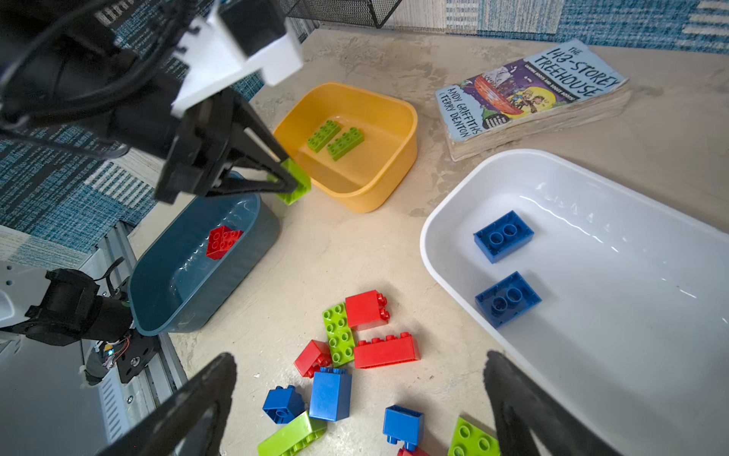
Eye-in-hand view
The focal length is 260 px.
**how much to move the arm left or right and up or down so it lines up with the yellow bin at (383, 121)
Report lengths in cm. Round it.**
right 3, up 4

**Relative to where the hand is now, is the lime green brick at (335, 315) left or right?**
left

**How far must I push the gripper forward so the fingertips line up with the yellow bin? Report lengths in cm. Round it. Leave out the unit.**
39

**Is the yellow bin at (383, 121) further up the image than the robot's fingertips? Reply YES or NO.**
YES

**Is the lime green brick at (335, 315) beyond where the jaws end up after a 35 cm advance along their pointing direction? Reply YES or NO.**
NO

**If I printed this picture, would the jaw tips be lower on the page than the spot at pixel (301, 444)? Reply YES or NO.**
NO

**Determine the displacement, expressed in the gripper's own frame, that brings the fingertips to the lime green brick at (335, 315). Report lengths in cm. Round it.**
left 3, down 15, forward 18

